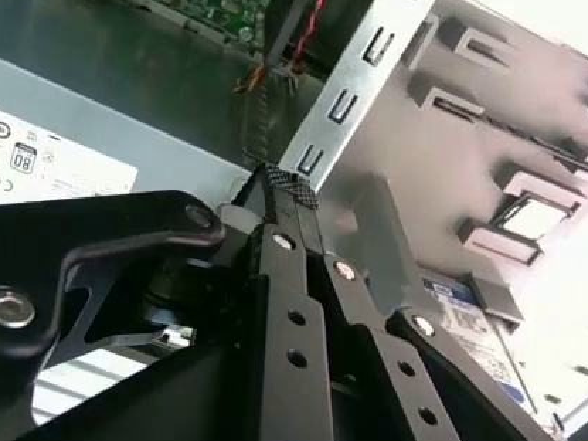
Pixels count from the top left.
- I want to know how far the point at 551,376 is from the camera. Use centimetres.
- Depth: 50.7 centimetres.
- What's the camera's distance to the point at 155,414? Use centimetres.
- About 7.3 centimetres.
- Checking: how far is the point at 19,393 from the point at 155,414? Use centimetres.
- Somewhere around 1.8 centimetres.
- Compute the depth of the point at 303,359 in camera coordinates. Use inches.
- Depth: 3.4 inches.
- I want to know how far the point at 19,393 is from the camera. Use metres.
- I'd estimate 0.071 metres.
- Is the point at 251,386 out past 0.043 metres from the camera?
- yes
